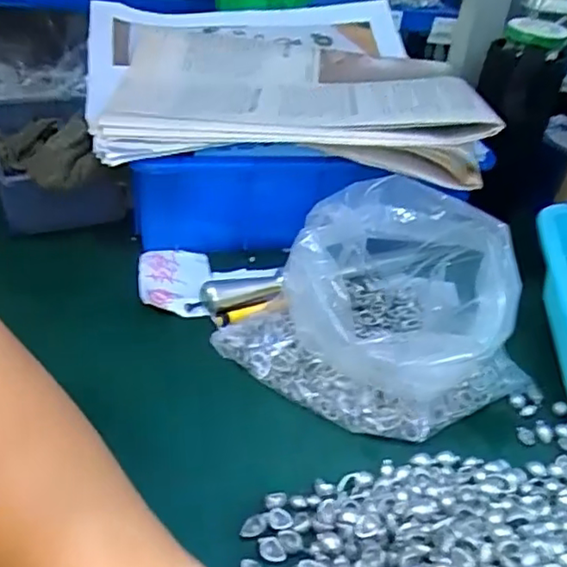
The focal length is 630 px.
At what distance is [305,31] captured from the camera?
61.3cm

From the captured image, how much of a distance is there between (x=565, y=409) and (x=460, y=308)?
9.3 cm

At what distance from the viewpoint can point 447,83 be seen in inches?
19.94

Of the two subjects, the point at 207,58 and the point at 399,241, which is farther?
the point at 207,58

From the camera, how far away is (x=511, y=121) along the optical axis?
523mm

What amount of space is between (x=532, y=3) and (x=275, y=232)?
4.626 feet

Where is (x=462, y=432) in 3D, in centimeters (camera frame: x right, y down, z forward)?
(10.9, 9.0, 38.1)

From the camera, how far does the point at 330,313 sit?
347 millimetres

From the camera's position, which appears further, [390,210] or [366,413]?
[390,210]

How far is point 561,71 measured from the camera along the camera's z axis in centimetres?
51.2

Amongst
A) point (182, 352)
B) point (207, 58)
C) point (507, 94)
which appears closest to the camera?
point (182, 352)

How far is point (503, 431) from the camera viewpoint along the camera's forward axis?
15.18 inches

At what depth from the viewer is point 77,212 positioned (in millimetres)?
487

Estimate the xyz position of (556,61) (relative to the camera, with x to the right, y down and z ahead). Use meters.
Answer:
(0.217, -0.177, 0.504)

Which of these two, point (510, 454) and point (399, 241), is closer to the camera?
point (510, 454)

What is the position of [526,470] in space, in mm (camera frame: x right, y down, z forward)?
(139, 107, 359)

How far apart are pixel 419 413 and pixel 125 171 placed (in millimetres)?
252

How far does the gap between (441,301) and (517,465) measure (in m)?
0.11

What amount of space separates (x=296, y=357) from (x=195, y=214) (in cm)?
15.7

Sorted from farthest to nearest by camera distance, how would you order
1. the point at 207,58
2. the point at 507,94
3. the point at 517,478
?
1. the point at 207,58
2. the point at 507,94
3. the point at 517,478

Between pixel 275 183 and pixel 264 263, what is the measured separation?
0.06 m

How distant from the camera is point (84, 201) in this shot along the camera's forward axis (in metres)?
0.47

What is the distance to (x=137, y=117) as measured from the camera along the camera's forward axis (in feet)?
1.44
